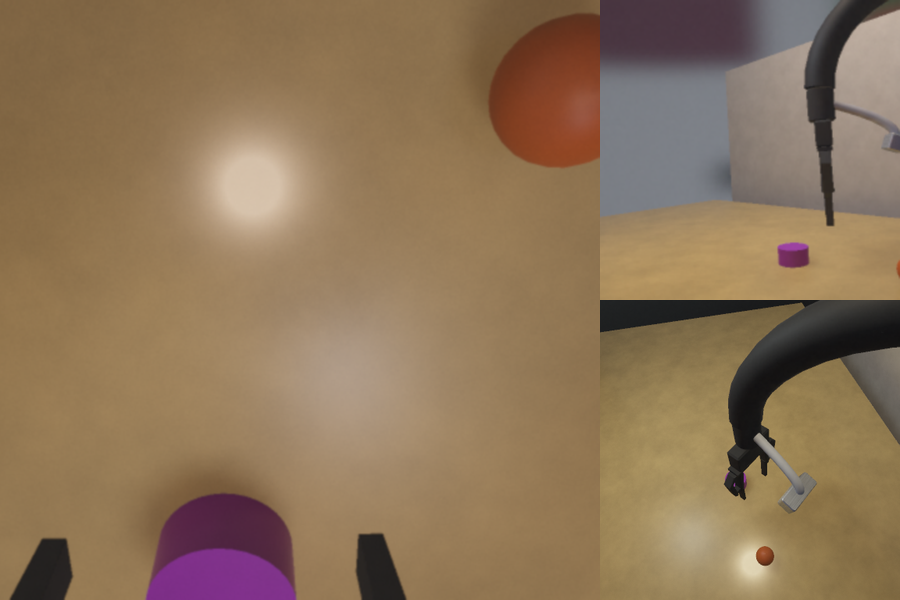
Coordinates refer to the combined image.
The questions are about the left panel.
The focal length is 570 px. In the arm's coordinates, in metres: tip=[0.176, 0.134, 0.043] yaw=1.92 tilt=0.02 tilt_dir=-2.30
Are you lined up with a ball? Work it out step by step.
Ball: at (570, 90)
Going straight down, the gripper lands at: (228, 405)
Error right in the picture ≈ 0.077 m
Error up in the picture ≈ 0.094 m
Picture right, in the arm's axes = (cos(yaw), sin(yaw)) = (cos(1.92), sin(1.92)) = (-0.342, 0.940)
Picture up, in the arm's axes = (-sin(yaw), cos(yaw)) = (-0.940, -0.342)
Move = error right × picture right + error up × picture up = 0.077 × (-0.342, 0.940) + 0.094 × (-0.940, -0.342) = (-0.115, 0.040) m
Target = tip + move = (0.176, 0.134) + (-0.115, 0.040) = (0.061, 0.174) m
Distance to move = √((-0.115)² + 0.040²) = 0.122 m
Lined up (within 0.02 m)? 0.122 ≥ 0.02, so no
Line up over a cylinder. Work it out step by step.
Cylinder: at (224, 553)
Going straight down, the gripper lands at: (228, 405)
Error right in the picture ≈ -0.001 m
Error up in the picture ≈ -0.036 m
Picture right, in the arm's axes = (cos(yaw), sin(yaw)) = (cos(1.92), sin(1.92)) = (-0.342, 0.940)
Picture up, in the arm's axes = (-sin(yaw), cos(yaw)) = (-0.940, -0.342)
Move = error right × picture right + error up × picture up = -0.001 × (-0.342, 0.940) + (-0.036) × (-0.940, -0.342) = (0.034, 0.011) m
Target = tip + move = (0.176, 0.134) + (0.034, 0.011) = (0.210, 0.145) m
Distance to move = √(0.034² + 0.011²) = 0.036 m
Lined up to begin with (within 0.02 m)? 0.036 ≥ 0.02, so no
